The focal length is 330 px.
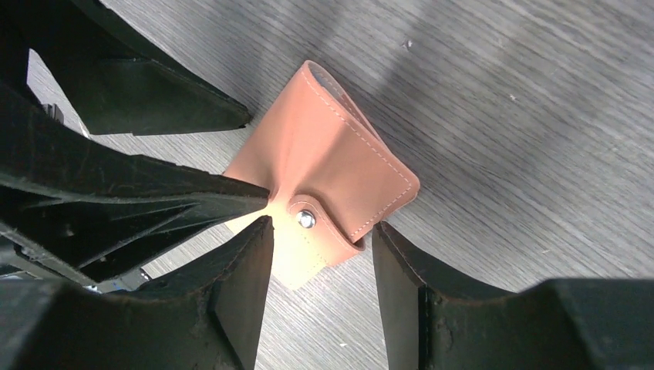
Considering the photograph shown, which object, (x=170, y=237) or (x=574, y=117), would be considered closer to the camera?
(x=574, y=117)

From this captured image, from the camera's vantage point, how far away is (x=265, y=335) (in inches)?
10.46

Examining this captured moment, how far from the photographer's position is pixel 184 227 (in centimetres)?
15.0

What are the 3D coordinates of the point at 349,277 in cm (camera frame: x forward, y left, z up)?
(19.8, -1.2, -5.4)

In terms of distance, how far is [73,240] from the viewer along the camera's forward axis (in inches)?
4.55

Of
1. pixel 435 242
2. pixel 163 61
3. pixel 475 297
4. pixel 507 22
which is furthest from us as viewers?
pixel 435 242

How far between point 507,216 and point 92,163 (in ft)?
0.496

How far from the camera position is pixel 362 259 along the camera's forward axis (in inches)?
7.41

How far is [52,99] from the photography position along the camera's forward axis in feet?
0.911

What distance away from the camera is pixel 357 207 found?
15.1cm

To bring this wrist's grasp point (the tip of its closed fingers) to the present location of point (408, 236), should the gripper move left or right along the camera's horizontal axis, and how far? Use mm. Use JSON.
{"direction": "right", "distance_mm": 43}

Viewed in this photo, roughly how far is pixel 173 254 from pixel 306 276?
16.1 cm

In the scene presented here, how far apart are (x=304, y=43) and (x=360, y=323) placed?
16.5 cm

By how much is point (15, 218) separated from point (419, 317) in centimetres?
10.4

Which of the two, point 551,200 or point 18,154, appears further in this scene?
point 551,200

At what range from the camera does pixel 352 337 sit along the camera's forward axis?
0.713 ft

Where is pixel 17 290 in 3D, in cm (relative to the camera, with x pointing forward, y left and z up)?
(3.3, 3.1, -1.1)

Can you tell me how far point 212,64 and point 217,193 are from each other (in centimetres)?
9.0

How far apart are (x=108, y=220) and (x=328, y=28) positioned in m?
0.119

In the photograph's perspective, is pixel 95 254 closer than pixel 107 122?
Yes

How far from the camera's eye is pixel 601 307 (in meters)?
0.033

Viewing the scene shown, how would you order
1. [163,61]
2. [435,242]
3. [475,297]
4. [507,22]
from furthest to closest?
[435,242] → [163,61] → [507,22] → [475,297]

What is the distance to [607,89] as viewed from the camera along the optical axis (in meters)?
0.110

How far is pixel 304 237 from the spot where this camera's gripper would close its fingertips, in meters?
0.022

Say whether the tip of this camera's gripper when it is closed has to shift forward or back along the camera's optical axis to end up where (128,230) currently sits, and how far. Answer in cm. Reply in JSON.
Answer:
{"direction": "back", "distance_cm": 2.4}

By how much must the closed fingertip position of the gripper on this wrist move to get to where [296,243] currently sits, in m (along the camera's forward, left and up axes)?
(0.024, 0.014, -0.013)

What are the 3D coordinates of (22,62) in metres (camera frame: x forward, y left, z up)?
(0.114, 0.106, 0.043)
